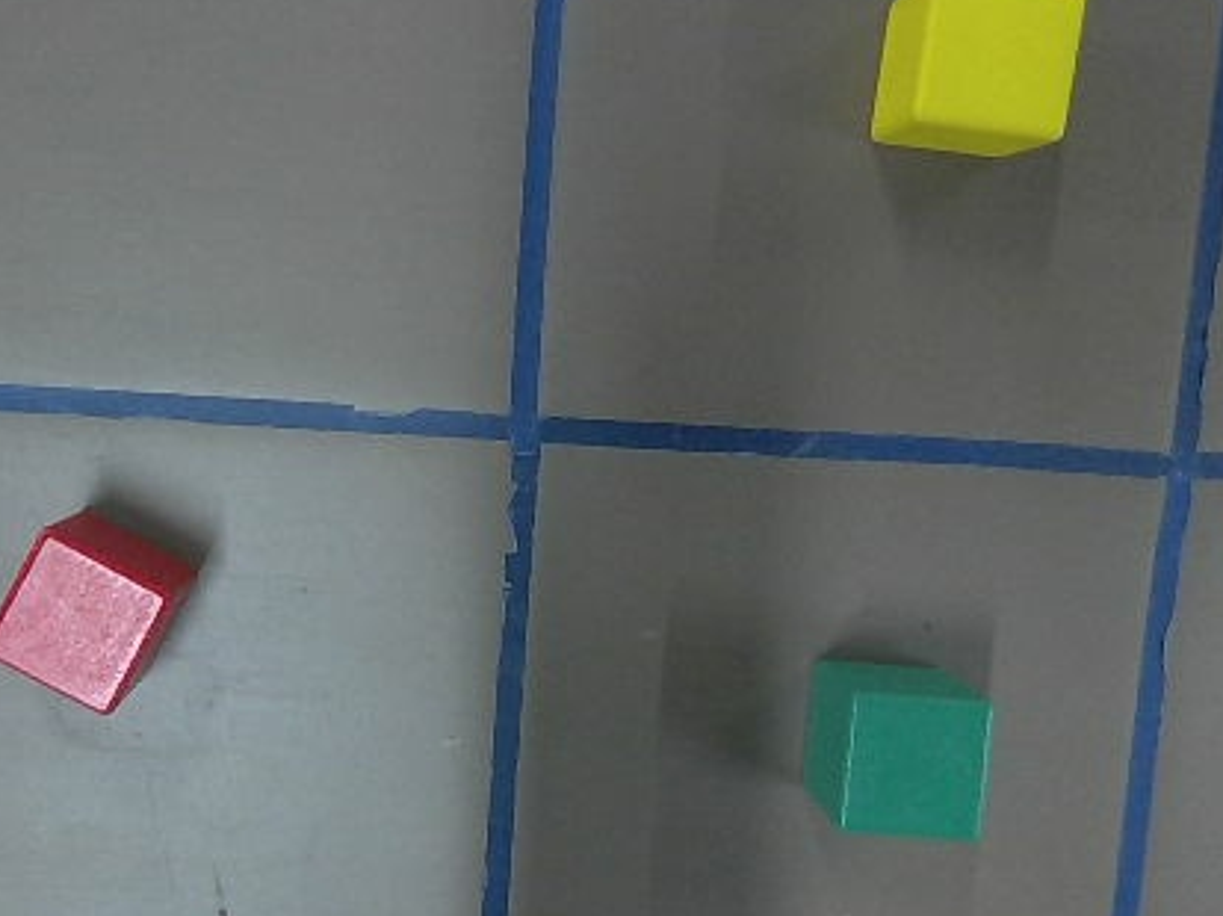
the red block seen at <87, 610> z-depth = 45.6cm
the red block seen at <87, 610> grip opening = 5.1cm
